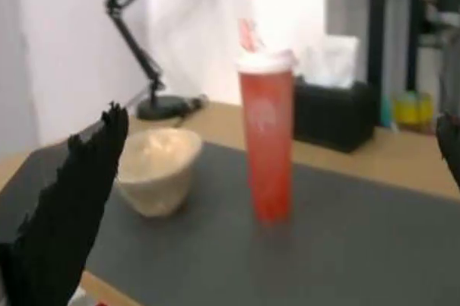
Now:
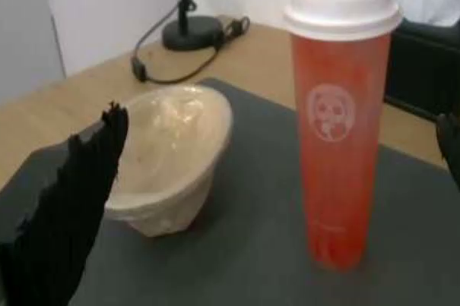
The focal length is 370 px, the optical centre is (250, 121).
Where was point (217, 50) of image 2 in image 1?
[182, 118]
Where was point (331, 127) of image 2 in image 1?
[263, 124]
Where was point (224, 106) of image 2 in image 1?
[195, 137]
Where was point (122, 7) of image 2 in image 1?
[96, 93]
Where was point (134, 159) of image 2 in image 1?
[133, 173]
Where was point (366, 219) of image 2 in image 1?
[288, 187]
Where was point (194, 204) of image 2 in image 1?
[179, 190]
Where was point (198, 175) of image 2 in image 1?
[184, 164]
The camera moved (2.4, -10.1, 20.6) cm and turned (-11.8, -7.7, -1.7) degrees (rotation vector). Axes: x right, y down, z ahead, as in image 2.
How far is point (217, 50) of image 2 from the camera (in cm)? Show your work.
Match in image 1: (182, 118)
Lens distortion: small, but non-square pixels can throw off triangulation
Depth ≈ 80.7 cm
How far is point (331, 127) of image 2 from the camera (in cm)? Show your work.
Match in image 1: (263, 124)
Lens distortion: small
Corrected for the turn = (263, 124) rotated by (11.8, 7.7, 1.7) degrees = (315, 47)
Disparity in y = 47 − 127 = -80 px
Pixels from centre = 47 − 121 = -74 px
Depth = (focal length × move down − pixels from centre × move ahead) / disparity = (370 × (-10.1) − (-74) × 20.6) / (-80) = (-3737 − (-1524.4)) / (-80) = -2212.6 / (-80) = 27.7 cm
